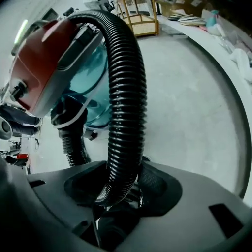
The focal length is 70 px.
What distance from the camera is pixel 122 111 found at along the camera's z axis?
0.236 ft

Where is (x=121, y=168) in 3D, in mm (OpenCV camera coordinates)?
(-4, 46, 75)

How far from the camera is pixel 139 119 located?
7.4cm

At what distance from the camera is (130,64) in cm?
6.6

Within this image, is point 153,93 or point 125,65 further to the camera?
point 153,93

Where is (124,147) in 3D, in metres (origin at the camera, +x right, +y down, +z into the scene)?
(-0.001, 0.022, 0.073)

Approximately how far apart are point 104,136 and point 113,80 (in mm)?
396

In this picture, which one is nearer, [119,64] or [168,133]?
[119,64]

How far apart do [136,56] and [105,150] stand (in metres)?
0.436

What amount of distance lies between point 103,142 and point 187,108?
0.503 m

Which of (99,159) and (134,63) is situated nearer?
(134,63)

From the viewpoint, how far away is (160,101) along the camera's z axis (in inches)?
14.70

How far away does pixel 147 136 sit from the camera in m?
0.368

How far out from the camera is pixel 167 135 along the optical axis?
1.116 feet

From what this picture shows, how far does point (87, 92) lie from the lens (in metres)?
0.124

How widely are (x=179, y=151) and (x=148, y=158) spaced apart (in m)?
0.153

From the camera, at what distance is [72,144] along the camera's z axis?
0.125 metres
